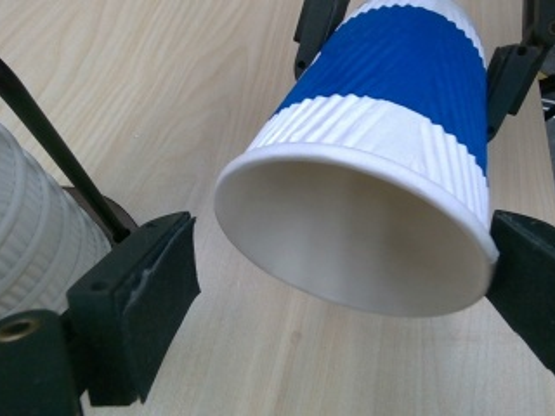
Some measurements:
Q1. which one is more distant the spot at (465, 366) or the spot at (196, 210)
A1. The spot at (196, 210).

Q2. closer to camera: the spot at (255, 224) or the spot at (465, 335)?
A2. The spot at (255, 224).

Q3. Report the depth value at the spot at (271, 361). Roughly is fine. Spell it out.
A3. Eighteen centimetres.

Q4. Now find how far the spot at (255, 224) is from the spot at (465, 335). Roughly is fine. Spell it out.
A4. Fifteen centimetres.

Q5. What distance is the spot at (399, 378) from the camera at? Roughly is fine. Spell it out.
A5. Eighteen centimetres.

